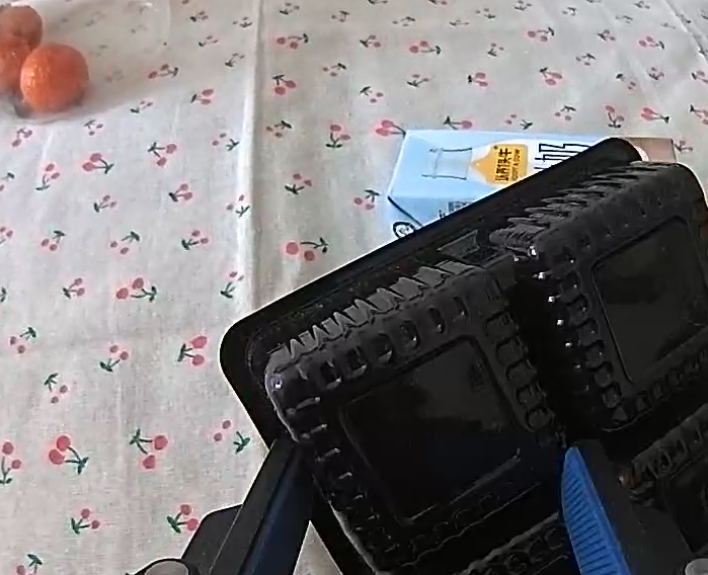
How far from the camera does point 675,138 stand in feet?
1.02

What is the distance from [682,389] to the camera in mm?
117

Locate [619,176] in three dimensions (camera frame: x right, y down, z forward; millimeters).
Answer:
(55, -24, 121)

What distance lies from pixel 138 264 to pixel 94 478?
0.309 ft

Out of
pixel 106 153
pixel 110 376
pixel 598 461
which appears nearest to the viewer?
pixel 598 461

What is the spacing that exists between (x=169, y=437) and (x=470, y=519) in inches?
5.69

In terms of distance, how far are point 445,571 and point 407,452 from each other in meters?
0.03

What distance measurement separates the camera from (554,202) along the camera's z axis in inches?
4.82

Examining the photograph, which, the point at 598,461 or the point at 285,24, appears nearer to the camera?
the point at 598,461

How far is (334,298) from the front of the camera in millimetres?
121

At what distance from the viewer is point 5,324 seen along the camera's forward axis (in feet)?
0.81

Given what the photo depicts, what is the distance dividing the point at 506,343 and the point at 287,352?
39 mm

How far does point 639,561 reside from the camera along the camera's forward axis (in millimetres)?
73

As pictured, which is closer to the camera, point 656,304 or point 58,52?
point 656,304

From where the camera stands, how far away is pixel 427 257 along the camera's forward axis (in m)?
0.12

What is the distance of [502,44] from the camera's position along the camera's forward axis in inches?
13.72

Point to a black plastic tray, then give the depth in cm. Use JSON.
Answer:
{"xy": [512, 384], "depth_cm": 10.9}

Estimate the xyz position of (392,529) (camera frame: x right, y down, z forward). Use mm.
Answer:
(6, 43, 105)
